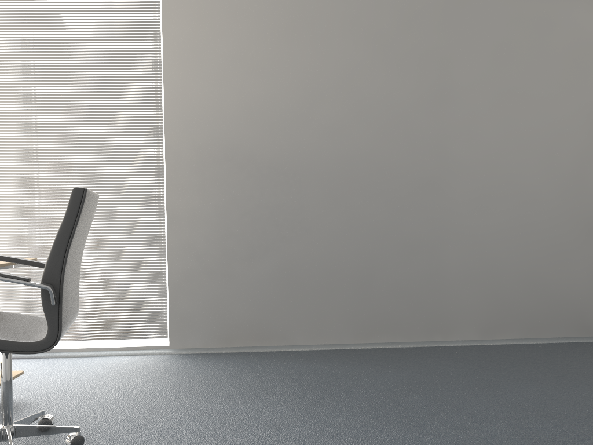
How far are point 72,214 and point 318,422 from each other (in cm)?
137

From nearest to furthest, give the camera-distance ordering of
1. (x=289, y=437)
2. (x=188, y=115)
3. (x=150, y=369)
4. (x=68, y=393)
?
(x=289, y=437) < (x=68, y=393) < (x=150, y=369) < (x=188, y=115)

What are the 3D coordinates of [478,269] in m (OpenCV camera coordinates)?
(1.28, 0.33, 3.61)

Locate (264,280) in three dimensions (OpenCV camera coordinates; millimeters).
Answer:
(-222, 399, 3555)

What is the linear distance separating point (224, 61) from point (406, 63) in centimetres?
126

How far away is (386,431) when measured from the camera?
218cm

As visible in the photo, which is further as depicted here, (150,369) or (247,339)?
(247,339)

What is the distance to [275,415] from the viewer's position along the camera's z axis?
7.86ft

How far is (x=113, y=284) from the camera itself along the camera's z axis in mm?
3584

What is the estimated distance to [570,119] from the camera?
11.9 feet

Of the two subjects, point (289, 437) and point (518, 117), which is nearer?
point (289, 437)

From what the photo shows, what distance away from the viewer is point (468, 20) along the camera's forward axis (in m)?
3.59

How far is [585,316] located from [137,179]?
330 centimetres

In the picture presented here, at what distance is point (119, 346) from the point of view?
11.6 feet

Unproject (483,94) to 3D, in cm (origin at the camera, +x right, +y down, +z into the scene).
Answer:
(131, -90, 360)

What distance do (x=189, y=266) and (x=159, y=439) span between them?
1.52 metres

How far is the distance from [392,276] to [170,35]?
2.26m

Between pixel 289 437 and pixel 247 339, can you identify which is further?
pixel 247 339

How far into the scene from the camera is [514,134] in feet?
11.9

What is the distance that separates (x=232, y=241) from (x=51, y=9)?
2037 mm

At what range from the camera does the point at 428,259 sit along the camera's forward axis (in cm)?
360

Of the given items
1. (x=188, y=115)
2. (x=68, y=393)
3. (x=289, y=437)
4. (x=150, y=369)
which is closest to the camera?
(x=289, y=437)

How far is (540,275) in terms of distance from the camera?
363 cm
